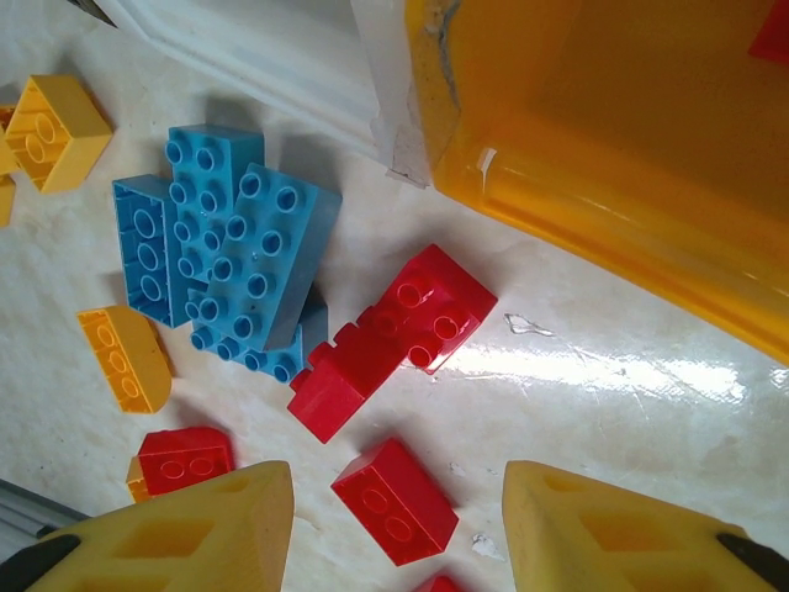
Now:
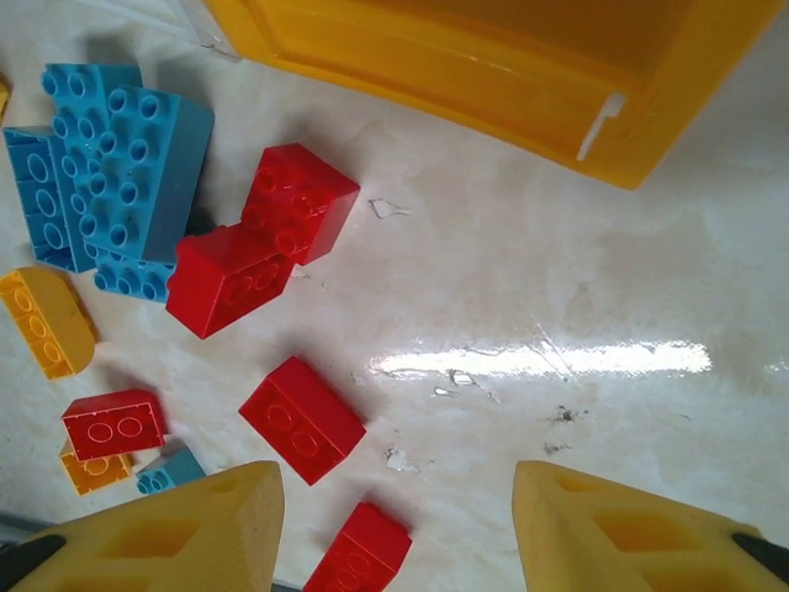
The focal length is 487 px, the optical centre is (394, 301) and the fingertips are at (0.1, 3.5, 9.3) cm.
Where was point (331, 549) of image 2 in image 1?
out of view
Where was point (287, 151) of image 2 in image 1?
[433, 267]
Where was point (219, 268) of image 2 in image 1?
[358, 390]
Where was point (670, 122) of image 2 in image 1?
out of view
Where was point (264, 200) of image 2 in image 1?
[400, 309]
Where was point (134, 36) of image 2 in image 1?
[264, 106]
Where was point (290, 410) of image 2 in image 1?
[387, 496]
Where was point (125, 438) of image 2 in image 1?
[195, 476]
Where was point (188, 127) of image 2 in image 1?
[320, 219]
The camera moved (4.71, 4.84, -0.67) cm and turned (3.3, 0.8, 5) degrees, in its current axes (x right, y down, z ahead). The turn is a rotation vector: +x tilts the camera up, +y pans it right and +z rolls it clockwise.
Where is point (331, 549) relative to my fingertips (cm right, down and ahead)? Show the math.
In image 1: out of view, so can't triangulate
Depth by eye ≈ 22.7 cm
Right of the camera ≈ -3.0 cm
Down from the camera ≈ 11.7 cm
Offset = (right, down, depth) − fingertips = (-3.0, 11.7, 22.7) − (0.1, 3.5, 9.3) = (-3.1, 8.2, 13.4) cm
Between the fingers? no
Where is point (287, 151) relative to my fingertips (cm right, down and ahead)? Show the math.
In image 1: (433, 267)
Lens distortion: small
Corrected for the turn = (433, 267) rotated by (-3.3, -0.8, -5) degrees = (424, 292)
Shift in y = 292 − 151 = 141 px
Pixels from centre = 292 − 301 = -9 px
Depth = (focal length × move down − pixels from centre × move ahead) ÷ shift = (487 × 4.84 − (-9) × (-0.67)) ÷ 141 = (2357.08 − 6.03) ÷ 141 = 2351.05 ÷ 141 = 16.7 cm
Right of the camera = (x − centre x) × depth ÷ focal length = (287 − 394) × 16.7 ÷ 487 = -3.7 cm
Down from the camera = (y − centre y) × depth ÷ focal length = (151 − 301) × 16.7 ÷ 487 = -5.1 cm
Offset = (right, down, depth) − fingertips = (-3.7, -5.1, 16.7) − (0.1, 3.5, 9.3) = (-3.8, -8.6, 7.4) cm
Between the fingers? no
